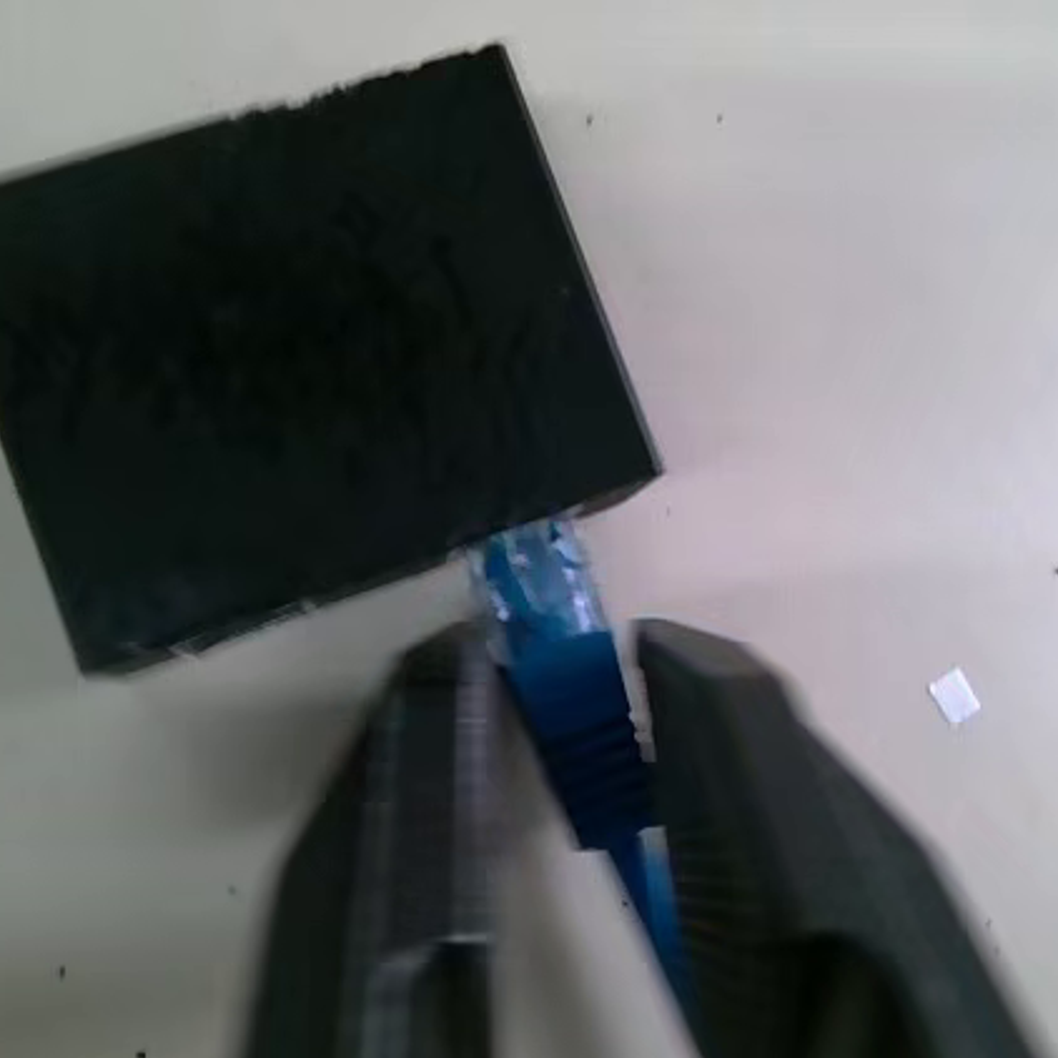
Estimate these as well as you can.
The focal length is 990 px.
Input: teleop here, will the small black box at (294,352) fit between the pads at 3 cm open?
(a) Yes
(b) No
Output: (b) No
